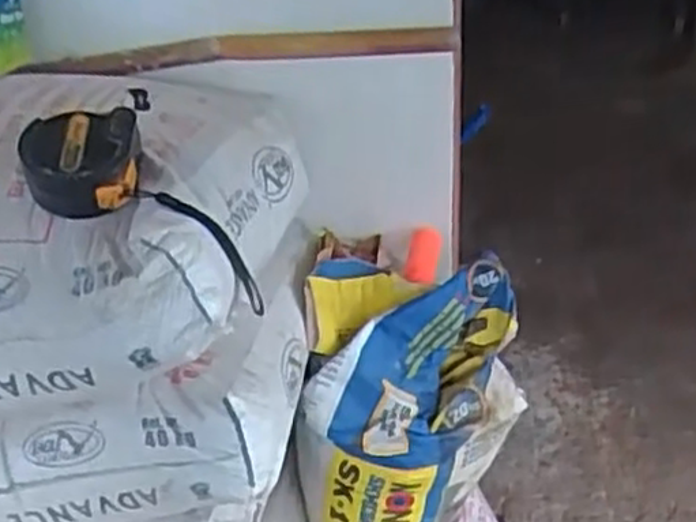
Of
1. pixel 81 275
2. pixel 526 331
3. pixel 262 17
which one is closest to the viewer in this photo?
pixel 81 275

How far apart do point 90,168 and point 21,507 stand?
11.42 inches

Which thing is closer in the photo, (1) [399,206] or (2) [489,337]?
(2) [489,337]

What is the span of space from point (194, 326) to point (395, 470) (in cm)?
35.1

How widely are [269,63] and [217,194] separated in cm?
26.0

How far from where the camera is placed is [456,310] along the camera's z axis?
89.7 centimetres

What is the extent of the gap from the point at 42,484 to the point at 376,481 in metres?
0.331

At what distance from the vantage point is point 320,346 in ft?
2.990

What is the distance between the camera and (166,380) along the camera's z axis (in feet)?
2.357

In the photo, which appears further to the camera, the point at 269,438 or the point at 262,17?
the point at 262,17

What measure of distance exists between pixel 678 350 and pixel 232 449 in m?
1.281

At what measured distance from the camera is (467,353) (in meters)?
0.949

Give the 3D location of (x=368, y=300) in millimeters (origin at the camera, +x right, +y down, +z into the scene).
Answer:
(22, 41, 920)

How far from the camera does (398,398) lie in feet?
2.902

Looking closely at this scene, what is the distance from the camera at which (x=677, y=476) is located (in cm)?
152.9

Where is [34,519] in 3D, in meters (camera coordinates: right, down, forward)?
(-0.249, 0.208, 0.742)

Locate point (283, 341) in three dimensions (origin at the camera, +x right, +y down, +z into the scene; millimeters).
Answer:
(-56, 73, 824)

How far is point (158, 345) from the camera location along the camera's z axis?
617mm

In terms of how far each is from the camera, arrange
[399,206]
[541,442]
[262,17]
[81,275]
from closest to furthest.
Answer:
[81,275] → [262,17] → [399,206] → [541,442]

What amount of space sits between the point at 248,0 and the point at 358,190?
11.62 inches

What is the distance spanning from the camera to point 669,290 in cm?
192.6

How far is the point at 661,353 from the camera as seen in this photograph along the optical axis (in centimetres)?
175.3
